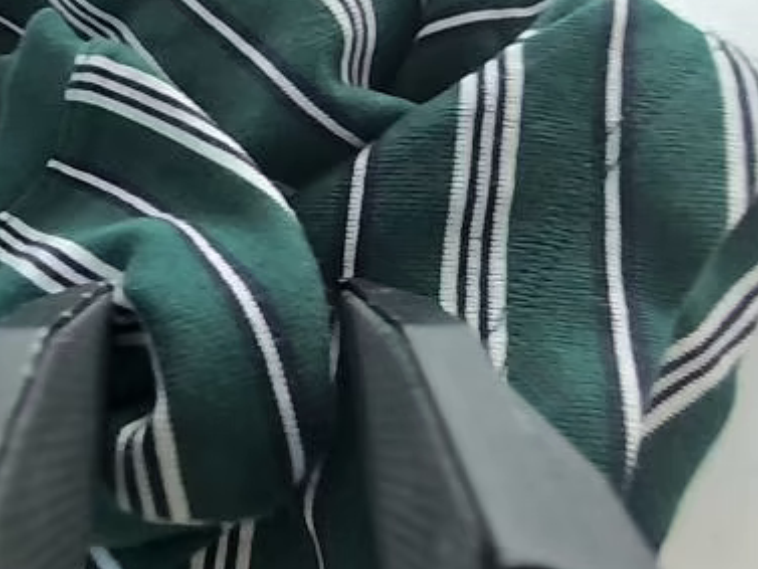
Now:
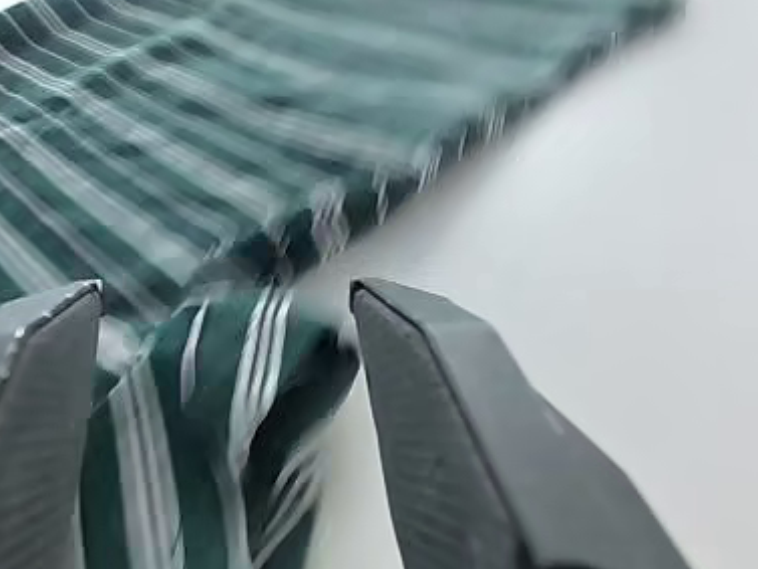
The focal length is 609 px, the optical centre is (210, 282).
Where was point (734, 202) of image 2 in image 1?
out of view
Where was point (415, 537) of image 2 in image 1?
on the gripper
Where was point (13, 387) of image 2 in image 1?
on the gripper
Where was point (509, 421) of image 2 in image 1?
on the gripper
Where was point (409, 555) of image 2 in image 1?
on the gripper
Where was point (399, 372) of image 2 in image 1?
on the gripper
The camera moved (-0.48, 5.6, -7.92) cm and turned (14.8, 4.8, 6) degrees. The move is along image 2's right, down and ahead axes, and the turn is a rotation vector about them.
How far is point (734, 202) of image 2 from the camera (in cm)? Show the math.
Match in image 1: out of view, so can't triangulate
Estimated depth ≈ 18.7 cm
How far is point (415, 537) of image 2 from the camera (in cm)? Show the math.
Match in image 1: it moves with the camera, so can't triangulate
Estimated depth ≈ 7.4 cm
